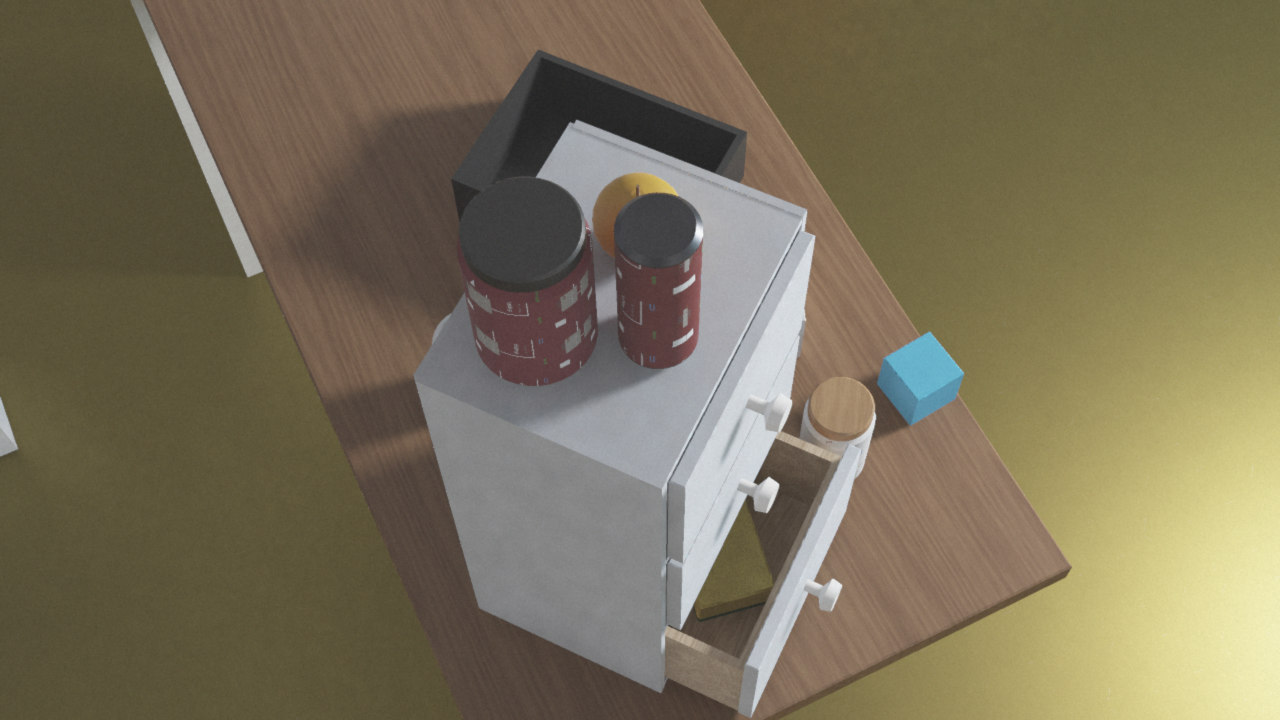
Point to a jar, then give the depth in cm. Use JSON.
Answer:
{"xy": [529, 280], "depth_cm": 95.0}

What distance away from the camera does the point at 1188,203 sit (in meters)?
2.728

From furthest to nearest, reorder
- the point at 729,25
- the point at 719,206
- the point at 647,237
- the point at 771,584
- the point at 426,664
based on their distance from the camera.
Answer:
the point at 729,25
the point at 426,664
the point at 771,584
the point at 719,206
the point at 647,237

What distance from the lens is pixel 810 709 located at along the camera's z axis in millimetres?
2324

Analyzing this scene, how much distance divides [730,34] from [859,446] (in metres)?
1.621

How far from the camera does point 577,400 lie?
105.8 centimetres

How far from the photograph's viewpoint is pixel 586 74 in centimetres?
163.3

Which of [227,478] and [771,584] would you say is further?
[227,478]

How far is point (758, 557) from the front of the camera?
4.648 feet

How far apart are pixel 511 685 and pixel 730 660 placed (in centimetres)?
21.8

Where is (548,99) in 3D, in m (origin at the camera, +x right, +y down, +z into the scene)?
(-0.095, -0.272, 1.702)

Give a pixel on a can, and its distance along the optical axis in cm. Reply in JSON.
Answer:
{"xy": [658, 279], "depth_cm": 96.5}

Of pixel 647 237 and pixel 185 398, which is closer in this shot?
pixel 647 237

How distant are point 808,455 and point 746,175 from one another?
38.3 cm

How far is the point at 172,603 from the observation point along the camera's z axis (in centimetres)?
240.9

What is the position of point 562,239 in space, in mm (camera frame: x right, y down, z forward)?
(-46, -71, 962)

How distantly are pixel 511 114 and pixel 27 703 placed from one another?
1.267 m

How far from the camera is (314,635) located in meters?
2.384

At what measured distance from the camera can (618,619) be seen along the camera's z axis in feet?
4.231
